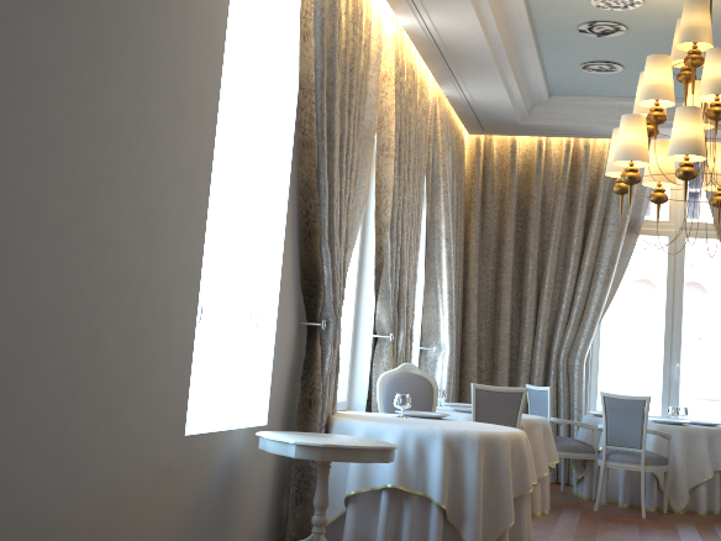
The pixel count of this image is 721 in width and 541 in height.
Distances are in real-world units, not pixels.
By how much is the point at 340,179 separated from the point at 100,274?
326 cm

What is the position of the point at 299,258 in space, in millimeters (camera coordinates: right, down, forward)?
(-418, -82, 7492)

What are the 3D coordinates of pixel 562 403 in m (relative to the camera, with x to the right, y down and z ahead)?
(2.32, 1.52, 12.75)

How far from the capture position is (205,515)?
609 cm

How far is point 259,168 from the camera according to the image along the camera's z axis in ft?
23.7

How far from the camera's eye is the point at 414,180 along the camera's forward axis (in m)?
10.3

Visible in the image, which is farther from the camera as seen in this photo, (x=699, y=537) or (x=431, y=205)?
(x=431, y=205)

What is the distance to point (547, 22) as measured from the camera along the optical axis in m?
9.65

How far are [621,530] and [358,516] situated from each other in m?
3.10

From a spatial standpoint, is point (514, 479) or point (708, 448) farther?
point (708, 448)

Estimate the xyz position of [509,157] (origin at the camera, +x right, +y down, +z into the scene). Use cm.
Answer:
(181, -138, 1331)

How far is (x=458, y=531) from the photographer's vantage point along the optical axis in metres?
7.12

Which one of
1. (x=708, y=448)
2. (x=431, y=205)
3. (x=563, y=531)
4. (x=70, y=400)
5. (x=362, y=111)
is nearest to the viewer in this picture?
(x=70, y=400)

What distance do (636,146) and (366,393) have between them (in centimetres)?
343

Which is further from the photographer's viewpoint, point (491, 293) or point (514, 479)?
point (491, 293)

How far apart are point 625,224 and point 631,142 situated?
5.23 m

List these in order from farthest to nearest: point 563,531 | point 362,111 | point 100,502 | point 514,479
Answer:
point 563,531, point 362,111, point 514,479, point 100,502

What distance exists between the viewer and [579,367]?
1269cm

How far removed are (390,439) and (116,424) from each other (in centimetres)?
259

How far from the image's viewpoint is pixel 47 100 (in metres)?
4.13

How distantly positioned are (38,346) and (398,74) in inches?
234

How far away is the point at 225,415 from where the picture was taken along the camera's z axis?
7106 millimetres

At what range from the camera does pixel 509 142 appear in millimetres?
13356
